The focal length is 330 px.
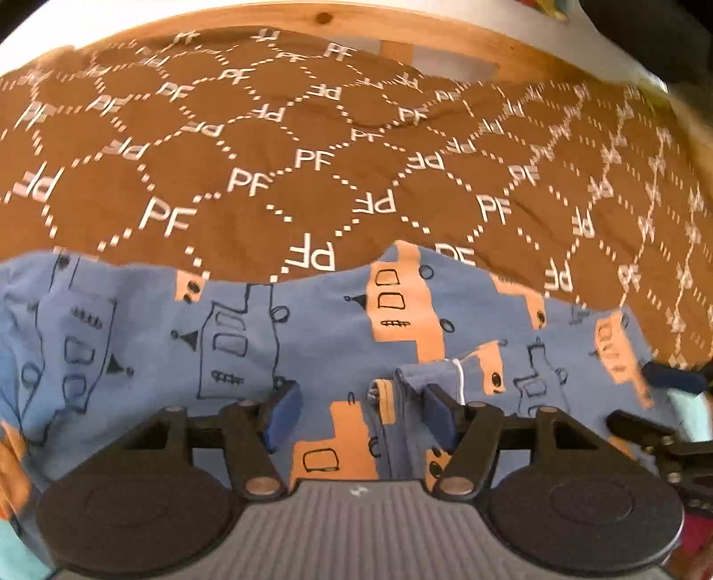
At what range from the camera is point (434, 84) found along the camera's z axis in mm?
357

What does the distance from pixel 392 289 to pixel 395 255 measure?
0.077ft

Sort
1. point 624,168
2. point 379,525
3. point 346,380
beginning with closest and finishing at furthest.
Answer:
point 379,525
point 346,380
point 624,168

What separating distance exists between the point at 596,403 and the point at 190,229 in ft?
0.903

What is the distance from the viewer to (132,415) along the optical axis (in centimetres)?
11.4

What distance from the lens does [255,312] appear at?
155mm

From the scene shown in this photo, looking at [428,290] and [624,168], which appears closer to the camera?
[428,290]

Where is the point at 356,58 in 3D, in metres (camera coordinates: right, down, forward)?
(-0.005, -0.316, 0.330)

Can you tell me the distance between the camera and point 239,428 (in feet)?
0.274

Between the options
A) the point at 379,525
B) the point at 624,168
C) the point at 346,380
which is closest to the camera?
the point at 379,525

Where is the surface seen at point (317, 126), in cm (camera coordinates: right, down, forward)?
(-4.1, -17.4, 27.9)

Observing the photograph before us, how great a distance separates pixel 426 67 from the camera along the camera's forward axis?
0.374 metres

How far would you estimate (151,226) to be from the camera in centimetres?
16.2

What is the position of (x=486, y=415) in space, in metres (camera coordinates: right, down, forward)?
(0.039, 0.032, 0.092)

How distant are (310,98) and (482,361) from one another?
0.946ft

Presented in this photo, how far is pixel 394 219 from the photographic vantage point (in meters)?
0.235

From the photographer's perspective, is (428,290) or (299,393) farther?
(428,290)

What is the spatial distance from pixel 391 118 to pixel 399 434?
31.0 centimetres

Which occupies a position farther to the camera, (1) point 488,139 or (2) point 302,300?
(1) point 488,139

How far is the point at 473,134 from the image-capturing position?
1.030 feet

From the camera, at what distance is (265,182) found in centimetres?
22.5

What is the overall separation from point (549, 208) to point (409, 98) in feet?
0.679

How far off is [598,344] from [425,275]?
14.2 cm
